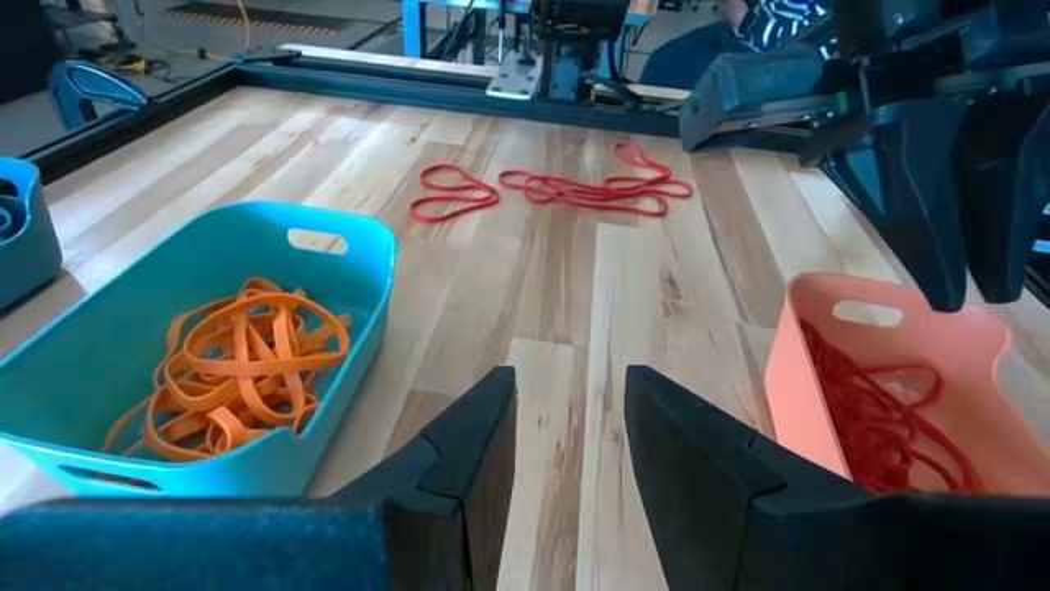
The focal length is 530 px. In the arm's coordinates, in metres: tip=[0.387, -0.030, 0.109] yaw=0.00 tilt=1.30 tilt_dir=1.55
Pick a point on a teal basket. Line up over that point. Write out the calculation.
Teal basket: at (30, 253)
Going straight down, the gripper lands: below the image
Error right in the image ≈ -0.273 m
Error up in the image ≈ 0.165 m
Image right, in the arm's axes = (cos(yaw), sin(yaw)) = (cos(0.00), sin(0.00)) = (1.000, 0.000)
Image up, in the arm's axes = (-sin(yaw), cos(yaw)) = (0.000, 1.000)
Move = error right × image right + error up × image up = -0.273 × (1.000, 0.000) + 0.165 × (0.000, 1.000) = (-0.273, 0.165) m
Target = tip + move = (0.387, -0.030) + (-0.273, 0.165) = (0.114, 0.135) m
Distance to move = √((-0.273)² + 0.165²) = 0.319 m
Lined up to begin with (within 0.02 m)? 0.319 ≥ 0.02, so no
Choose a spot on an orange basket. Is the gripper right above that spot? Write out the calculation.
Orange basket: at (957, 342)
Going straight down, the gripper lands: below the image
Error right in the image ≈ 0.206 m
Error up in the image ≈ 0.121 m
Image right, in the arm's axes = (cos(yaw), sin(yaw)) = (cos(0.00), sin(0.00)) = (1.000, 0.000)
Image up, in the arm's axes = (-sin(yaw), cos(yaw)) = (0.000, 1.000)
Move = error right × image right + error up × image up = 0.206 × (1.000, 0.000) + 0.121 × (0.000, 1.000) = (0.206, 0.121) m
Target = tip + move = (0.387, -0.030) + (0.206, 0.121) = (0.593, 0.091) m
Distance to move = √(0.206² + 0.121²) = 0.239 m
Lined up (within 0.02 m)? 0.239 ≥ 0.02, so no
